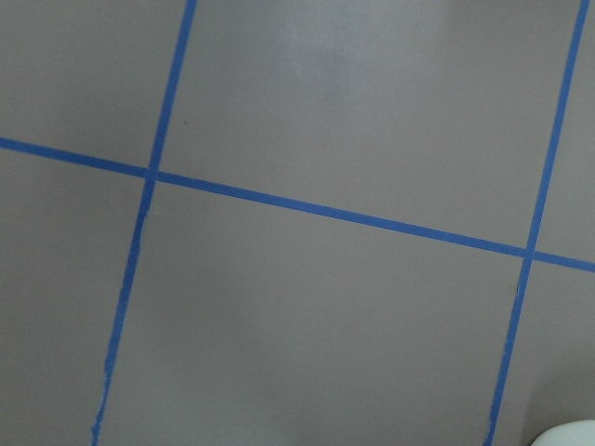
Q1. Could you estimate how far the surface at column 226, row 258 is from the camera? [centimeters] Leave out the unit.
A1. 43.2

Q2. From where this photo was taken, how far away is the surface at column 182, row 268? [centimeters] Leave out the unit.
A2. 42.8

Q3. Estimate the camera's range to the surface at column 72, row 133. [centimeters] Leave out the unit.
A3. 41.5

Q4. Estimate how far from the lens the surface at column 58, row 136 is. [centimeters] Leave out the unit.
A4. 41.4

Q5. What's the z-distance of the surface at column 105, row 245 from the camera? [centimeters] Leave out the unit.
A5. 42.1

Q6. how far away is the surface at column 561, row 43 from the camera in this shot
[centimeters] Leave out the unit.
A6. 45.6

